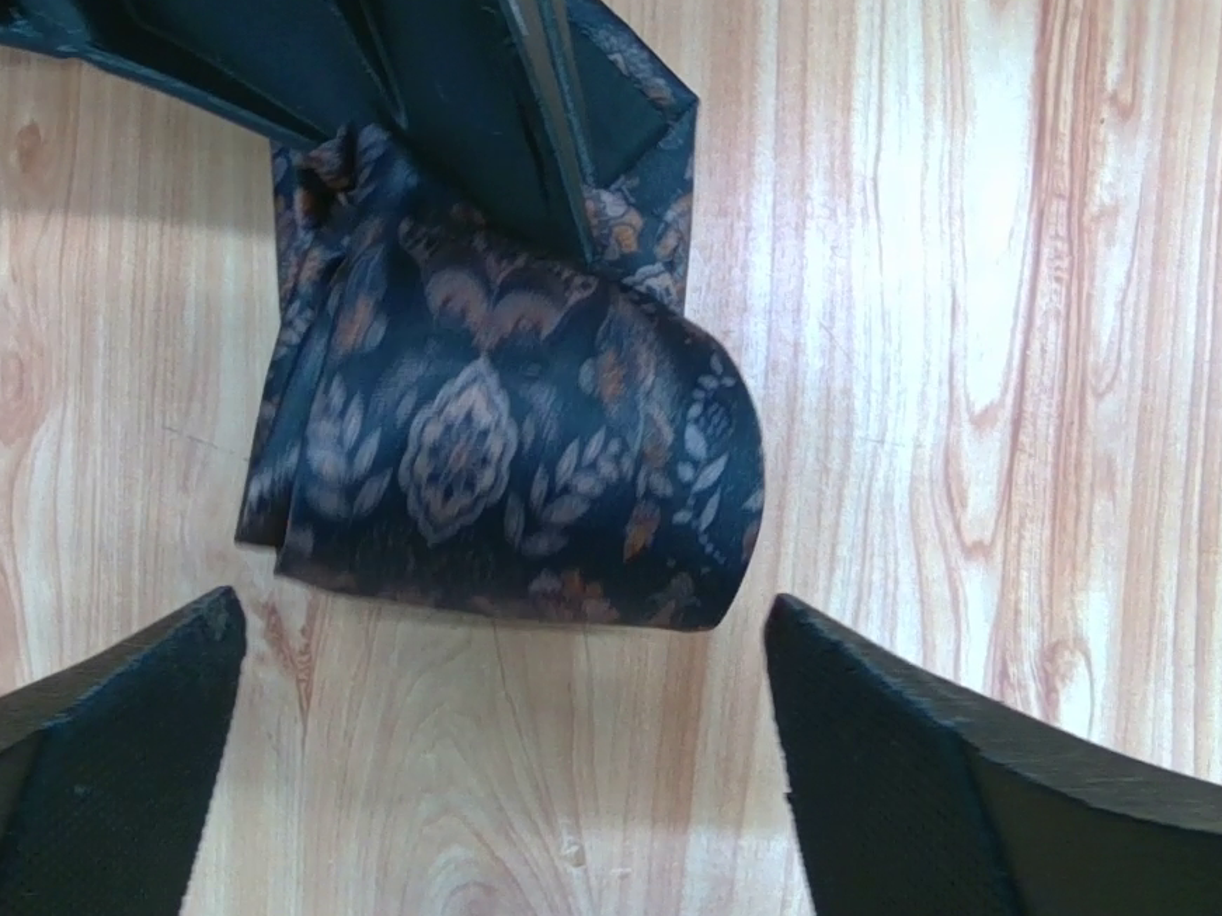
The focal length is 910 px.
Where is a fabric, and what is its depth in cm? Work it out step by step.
Position in the image: (509, 443)
Edges: (273, 355), (749, 402)
Apparent span = √((749 - 273)² + (402 - 355)²) = 478 px
Actual span ≈ 7.1 cm
Depth = focal length · actual span / apparent span = 910 · 7.1 / 478 = 13.5 cm
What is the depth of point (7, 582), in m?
0.182
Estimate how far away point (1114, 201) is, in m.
0.165
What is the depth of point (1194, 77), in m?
0.164
